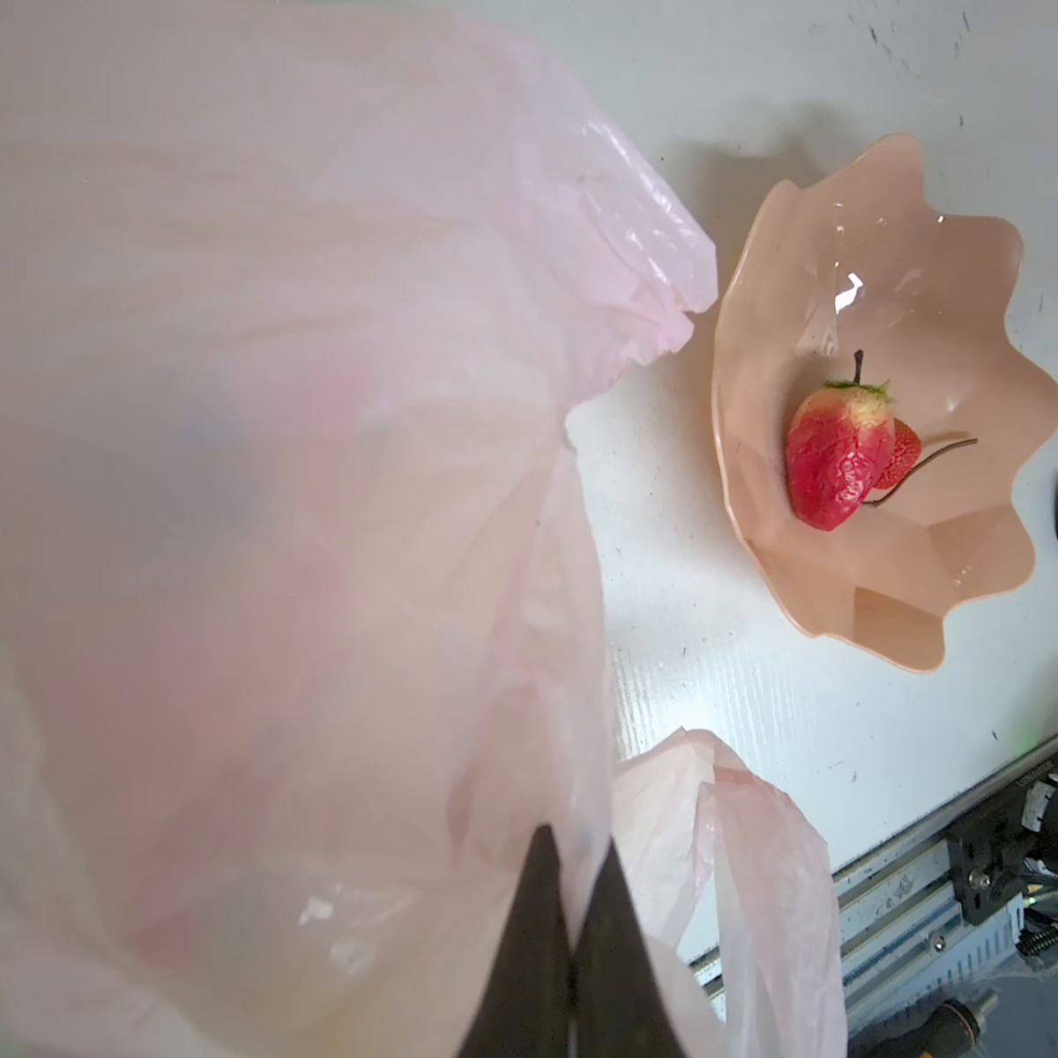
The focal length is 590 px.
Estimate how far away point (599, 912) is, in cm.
7.4
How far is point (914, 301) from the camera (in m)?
0.363
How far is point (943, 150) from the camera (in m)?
0.403
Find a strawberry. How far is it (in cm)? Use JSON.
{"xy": [839, 446], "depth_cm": 32.2}
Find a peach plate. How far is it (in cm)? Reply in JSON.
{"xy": [869, 273], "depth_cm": 34.9}
